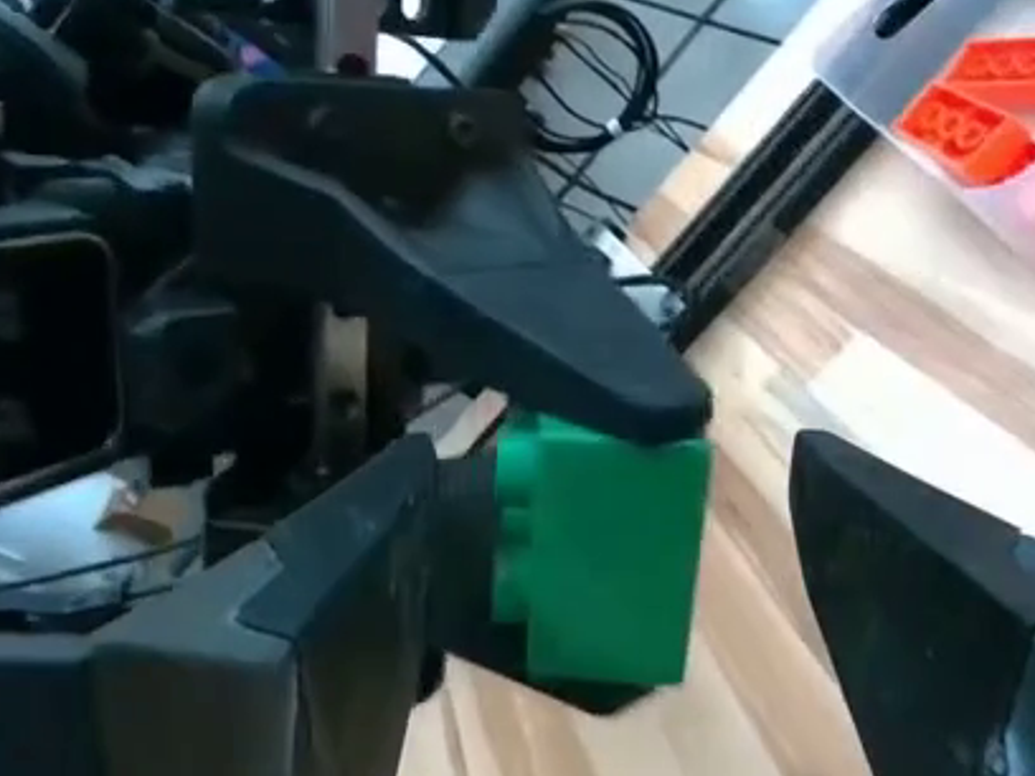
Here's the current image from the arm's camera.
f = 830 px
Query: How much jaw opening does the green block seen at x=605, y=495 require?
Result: 0.023 metres
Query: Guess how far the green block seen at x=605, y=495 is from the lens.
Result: 0.093 metres
